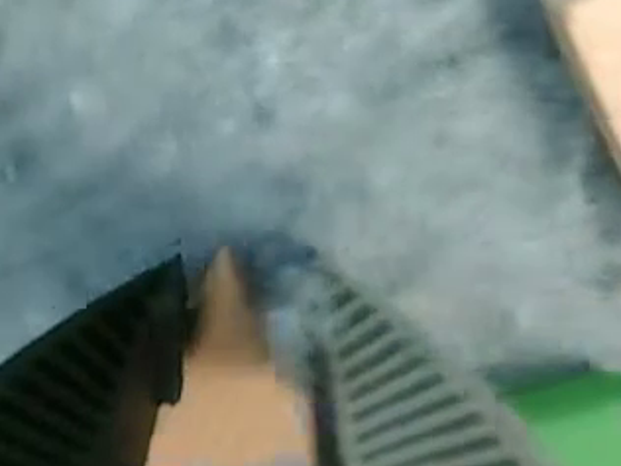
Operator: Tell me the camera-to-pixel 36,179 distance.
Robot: 0.112 metres
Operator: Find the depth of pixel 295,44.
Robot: 0.105 metres
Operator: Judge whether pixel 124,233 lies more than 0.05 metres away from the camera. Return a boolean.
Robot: true
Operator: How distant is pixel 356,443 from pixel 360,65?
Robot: 0.044 metres
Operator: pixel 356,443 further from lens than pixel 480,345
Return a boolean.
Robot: false
